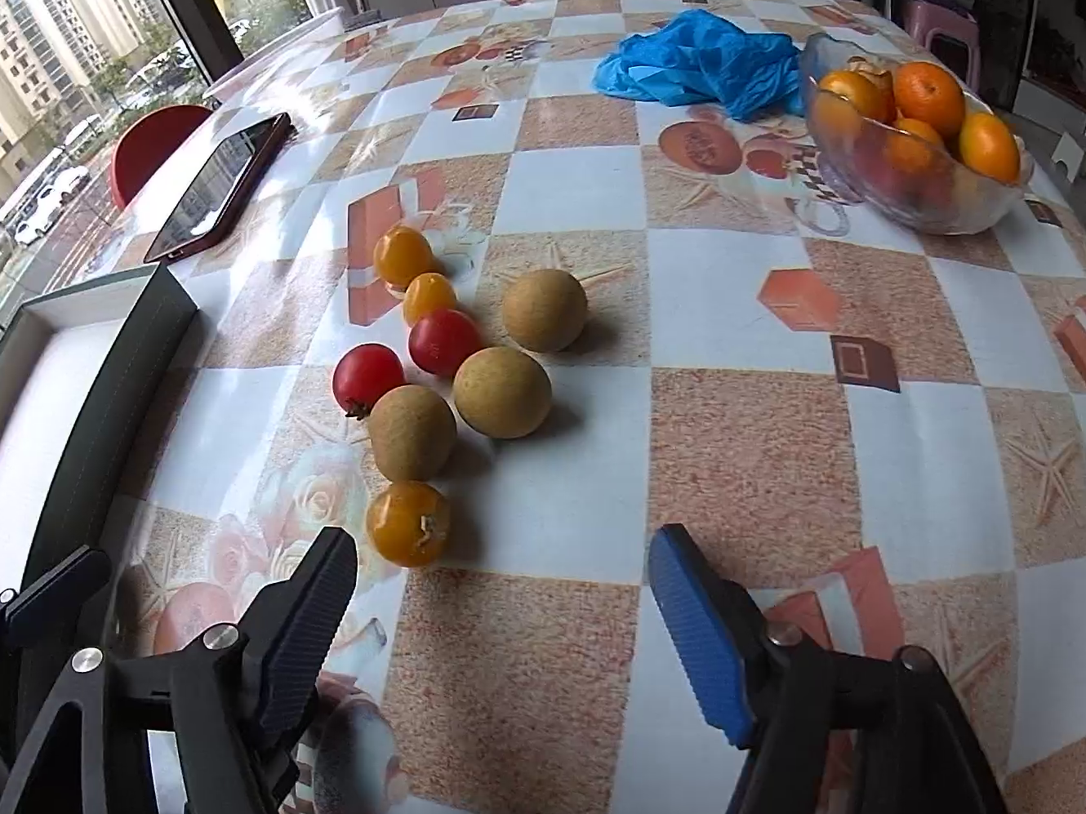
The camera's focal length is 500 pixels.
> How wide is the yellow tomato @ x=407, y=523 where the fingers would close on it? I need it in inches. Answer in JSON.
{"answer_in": 0.8}
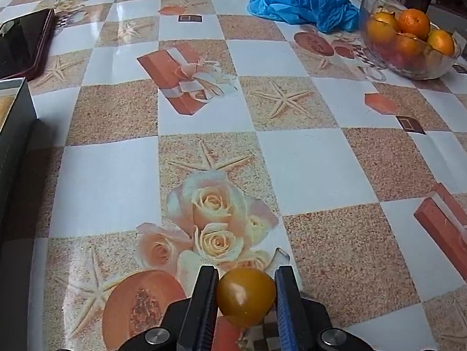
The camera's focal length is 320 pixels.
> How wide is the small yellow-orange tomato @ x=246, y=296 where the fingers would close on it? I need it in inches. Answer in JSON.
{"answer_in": 0.8}
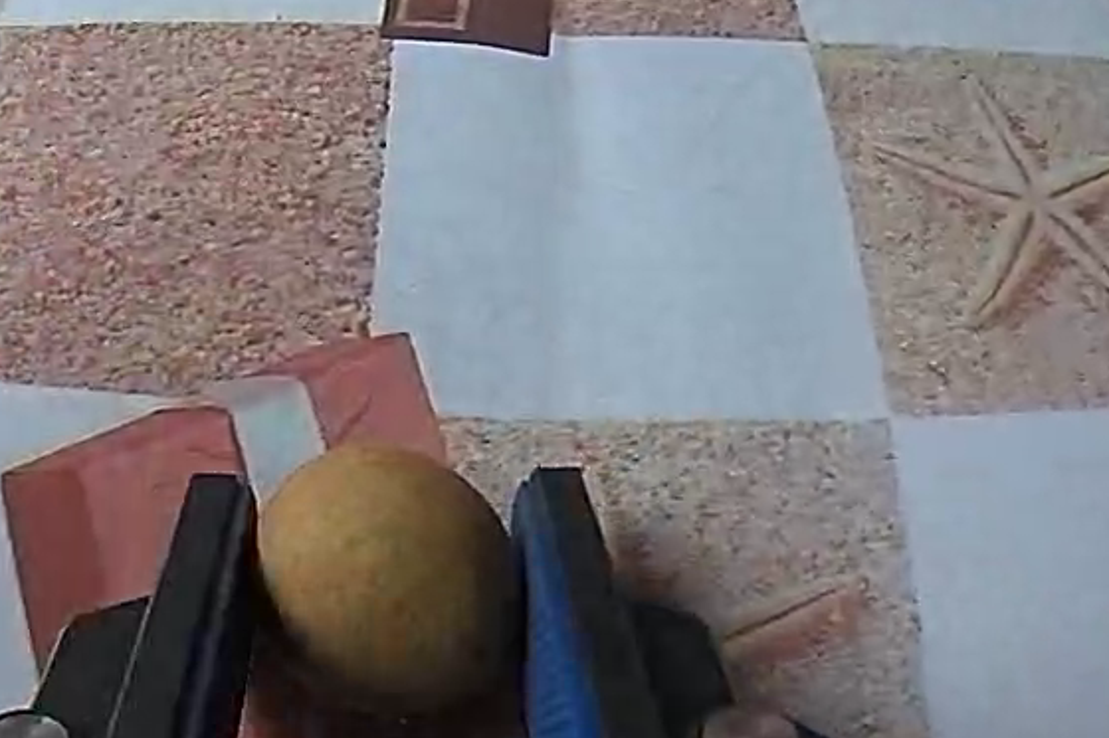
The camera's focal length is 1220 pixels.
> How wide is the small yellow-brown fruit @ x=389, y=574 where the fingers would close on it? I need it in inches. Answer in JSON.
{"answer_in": 0.9}
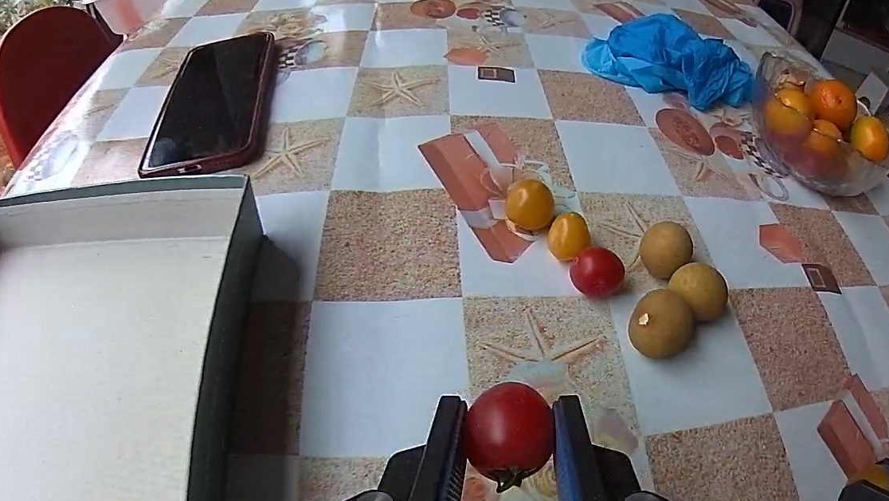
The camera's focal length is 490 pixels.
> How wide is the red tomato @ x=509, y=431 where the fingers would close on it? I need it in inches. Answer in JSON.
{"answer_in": 0.9}
